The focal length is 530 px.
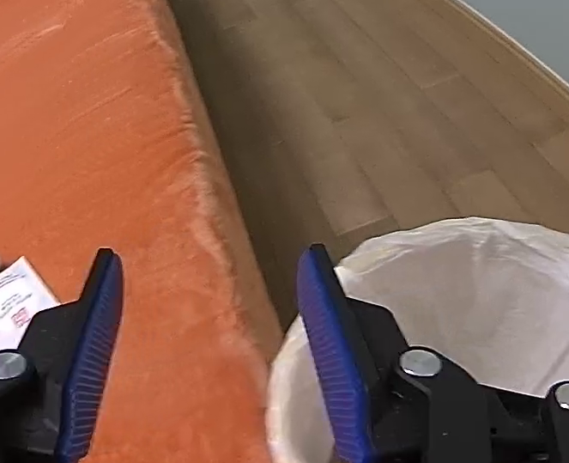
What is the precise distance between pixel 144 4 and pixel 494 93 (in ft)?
2.783

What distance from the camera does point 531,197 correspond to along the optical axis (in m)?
1.002

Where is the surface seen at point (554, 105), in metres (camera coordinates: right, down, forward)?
(0.641, -0.262, 1.111)

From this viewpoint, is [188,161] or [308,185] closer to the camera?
[188,161]

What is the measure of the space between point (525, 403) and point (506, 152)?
1113 mm

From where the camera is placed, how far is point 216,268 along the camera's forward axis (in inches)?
17.27

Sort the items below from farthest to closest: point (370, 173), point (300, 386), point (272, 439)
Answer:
point (370, 173) > point (300, 386) > point (272, 439)

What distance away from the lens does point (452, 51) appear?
51.96 inches

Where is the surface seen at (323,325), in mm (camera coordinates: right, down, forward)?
(8, 19, 105)

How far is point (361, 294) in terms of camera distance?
366mm

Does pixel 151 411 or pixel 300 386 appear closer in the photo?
pixel 300 386

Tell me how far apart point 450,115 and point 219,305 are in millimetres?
941

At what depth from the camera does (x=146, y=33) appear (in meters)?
0.722

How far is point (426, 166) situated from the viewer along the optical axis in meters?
1.109

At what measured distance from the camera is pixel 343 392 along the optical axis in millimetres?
89

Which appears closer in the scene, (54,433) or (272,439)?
(54,433)

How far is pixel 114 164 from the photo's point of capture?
1.745 ft

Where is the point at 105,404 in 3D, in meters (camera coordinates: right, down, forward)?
(-0.125, 0.130, 0.362)

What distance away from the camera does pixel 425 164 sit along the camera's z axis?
110.9 cm

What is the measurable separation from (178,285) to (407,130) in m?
0.883

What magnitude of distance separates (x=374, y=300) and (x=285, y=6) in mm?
1474

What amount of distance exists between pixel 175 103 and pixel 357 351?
1.847ft

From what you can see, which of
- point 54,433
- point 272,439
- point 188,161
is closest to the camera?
point 54,433
